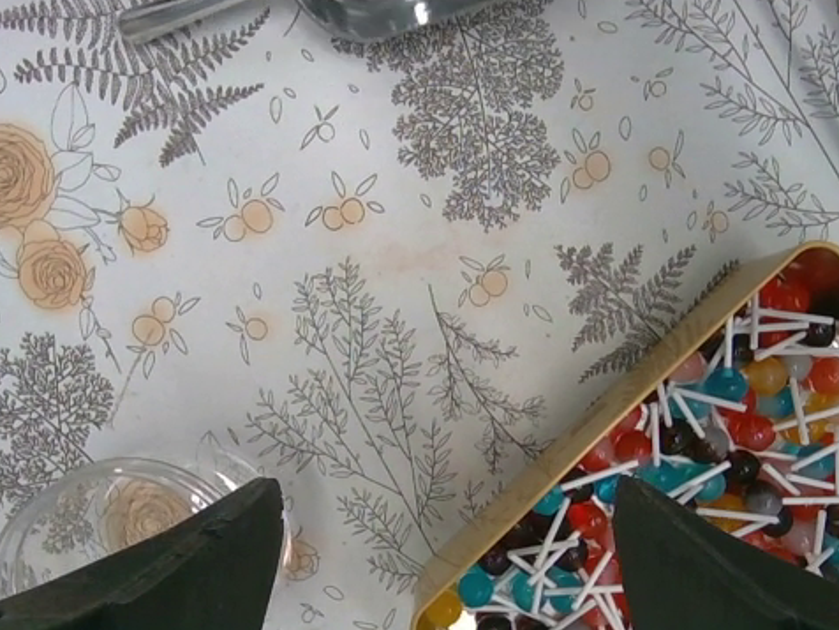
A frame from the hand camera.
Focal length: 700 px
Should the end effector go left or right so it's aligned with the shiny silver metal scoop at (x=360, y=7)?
left
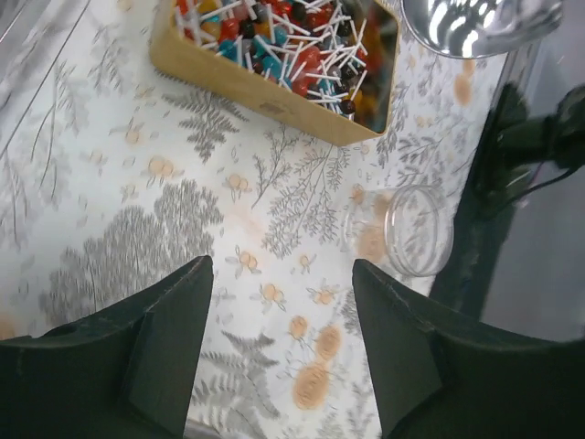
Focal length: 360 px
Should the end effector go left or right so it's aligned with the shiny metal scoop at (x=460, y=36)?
right
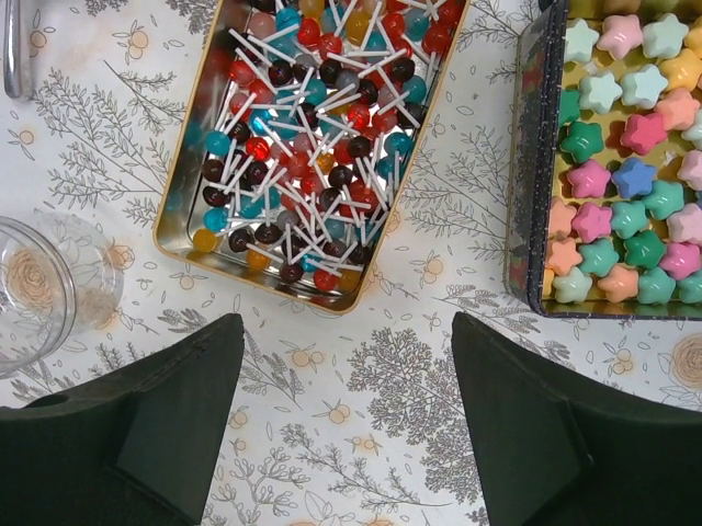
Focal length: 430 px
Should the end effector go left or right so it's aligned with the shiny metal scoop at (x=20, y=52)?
left
